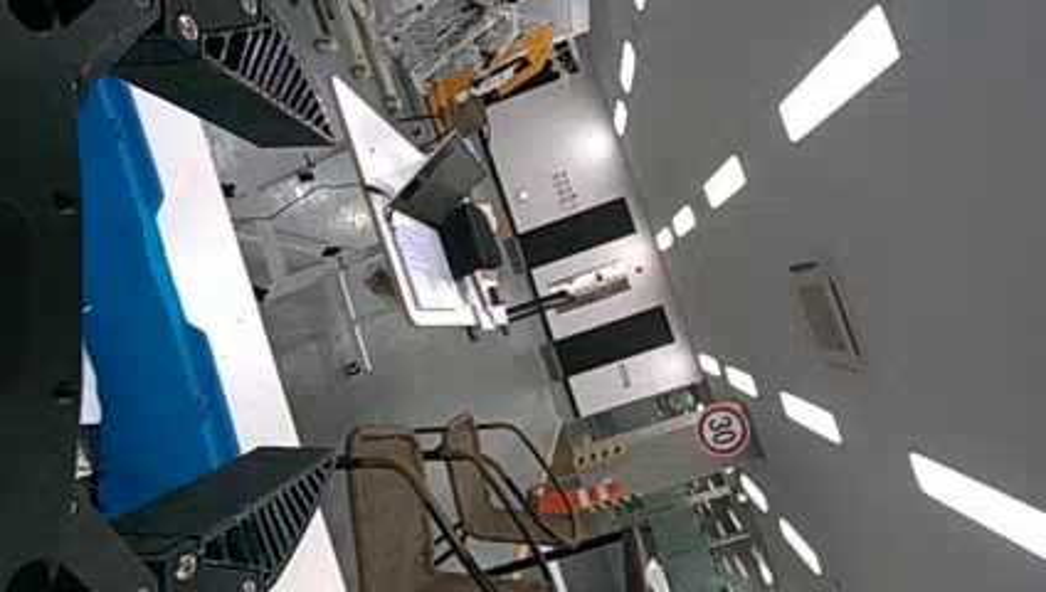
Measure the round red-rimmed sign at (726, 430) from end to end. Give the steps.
True size ≈ 46.3 cm
Opposite edges: (696, 430), (748, 430)
Apparent size = 748 - 696 = 52 px
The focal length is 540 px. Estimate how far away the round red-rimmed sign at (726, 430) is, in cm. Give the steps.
Depth = focal length × true size / apparent size = 540 × 46.3 / 52 = 480.8 cm
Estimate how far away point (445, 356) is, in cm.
403.7
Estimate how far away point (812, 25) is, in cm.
300.9
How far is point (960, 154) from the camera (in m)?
2.29
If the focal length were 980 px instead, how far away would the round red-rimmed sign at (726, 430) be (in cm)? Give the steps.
Depth = focal length × true size / apparent size = 980 × 46.3 / 52 = 872.6 cm
